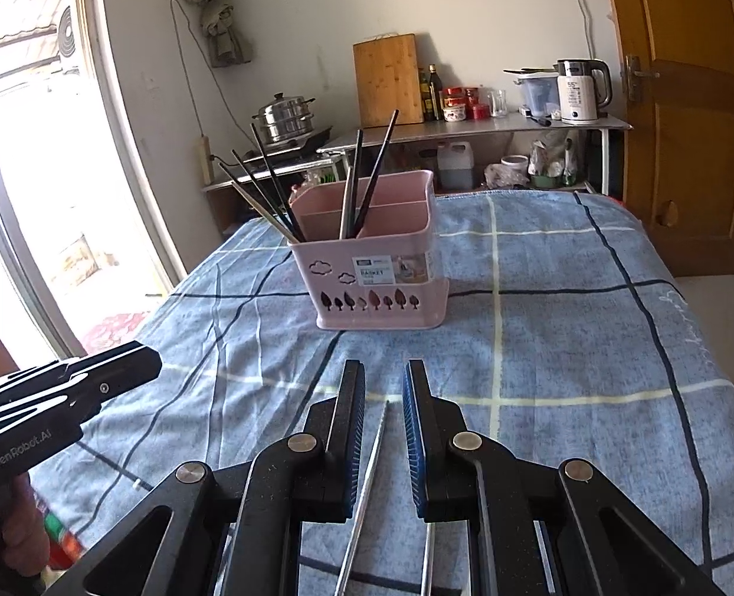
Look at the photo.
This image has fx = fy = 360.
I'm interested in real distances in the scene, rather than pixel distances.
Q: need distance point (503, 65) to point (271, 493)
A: 69.4 inches.
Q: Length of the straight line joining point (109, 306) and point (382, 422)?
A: 118.8 inches.
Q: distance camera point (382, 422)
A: 11.3 inches.
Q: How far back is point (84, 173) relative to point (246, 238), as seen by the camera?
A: 55.5 inches.
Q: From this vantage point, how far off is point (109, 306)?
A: 95.7 inches.
